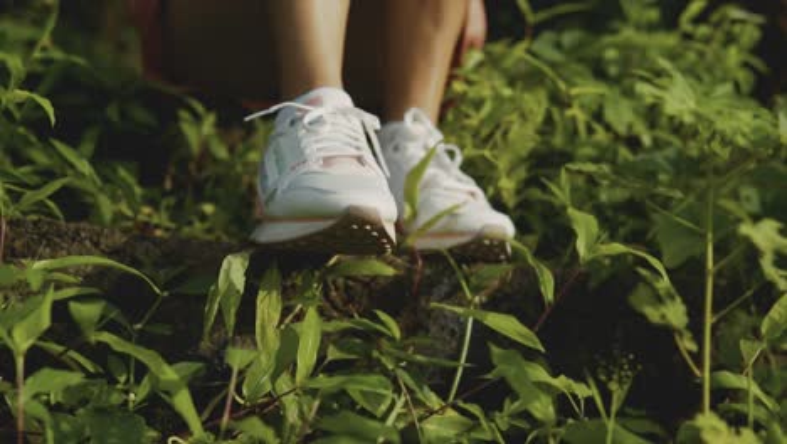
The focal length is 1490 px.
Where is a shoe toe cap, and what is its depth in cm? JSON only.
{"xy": [332, 197], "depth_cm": 105.3}
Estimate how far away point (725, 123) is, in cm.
118.6
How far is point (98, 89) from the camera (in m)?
1.497
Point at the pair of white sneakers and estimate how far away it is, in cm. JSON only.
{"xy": [369, 185], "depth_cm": 107.2}
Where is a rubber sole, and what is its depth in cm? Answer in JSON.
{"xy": [330, 234], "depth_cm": 106.5}
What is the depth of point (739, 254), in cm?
122.3
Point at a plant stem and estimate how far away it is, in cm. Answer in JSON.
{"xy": [708, 295], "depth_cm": 114.1}
